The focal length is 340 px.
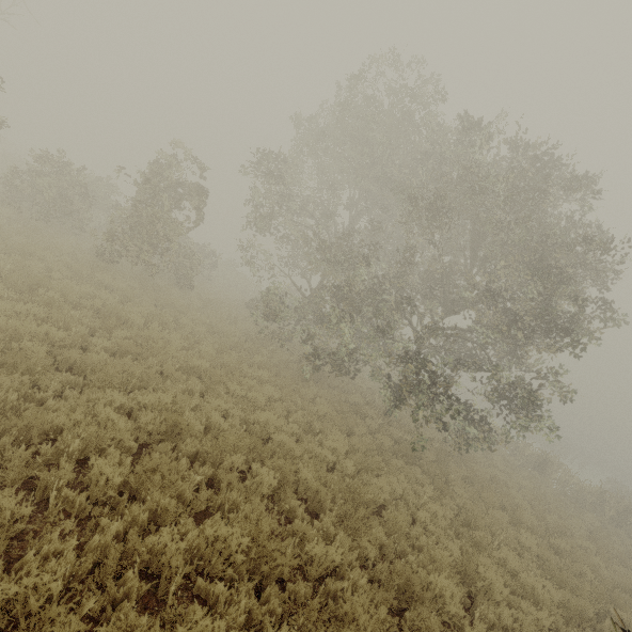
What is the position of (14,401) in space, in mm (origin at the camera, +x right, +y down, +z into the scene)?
(-4638, 1319, 5417)

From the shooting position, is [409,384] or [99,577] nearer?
[99,577]

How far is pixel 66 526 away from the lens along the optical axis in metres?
4.22

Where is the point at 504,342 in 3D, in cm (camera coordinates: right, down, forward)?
(712, 98, 1271)

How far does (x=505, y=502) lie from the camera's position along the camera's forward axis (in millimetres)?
12128

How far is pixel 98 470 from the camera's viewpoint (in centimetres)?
469

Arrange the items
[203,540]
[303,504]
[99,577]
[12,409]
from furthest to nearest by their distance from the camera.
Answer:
1. [303,504]
2. [12,409]
3. [203,540]
4. [99,577]

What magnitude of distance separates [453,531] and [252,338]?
414 inches

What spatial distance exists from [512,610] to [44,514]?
809 centimetres

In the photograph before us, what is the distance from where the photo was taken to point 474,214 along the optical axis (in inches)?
521

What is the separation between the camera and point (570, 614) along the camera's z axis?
7386 mm

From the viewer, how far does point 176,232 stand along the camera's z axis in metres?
15.4

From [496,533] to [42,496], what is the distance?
10762 mm

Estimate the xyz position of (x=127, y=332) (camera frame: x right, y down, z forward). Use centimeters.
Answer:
(-535, 46, 989)

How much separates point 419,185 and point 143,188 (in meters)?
11.6

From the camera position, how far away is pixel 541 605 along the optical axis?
7211 mm

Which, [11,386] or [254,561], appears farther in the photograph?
[11,386]

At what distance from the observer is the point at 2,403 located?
4.95m

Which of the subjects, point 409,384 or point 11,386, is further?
point 409,384

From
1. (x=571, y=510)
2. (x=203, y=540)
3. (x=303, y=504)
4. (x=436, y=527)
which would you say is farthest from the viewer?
(x=571, y=510)

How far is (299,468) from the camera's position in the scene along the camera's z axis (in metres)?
7.63

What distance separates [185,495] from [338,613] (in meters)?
2.76
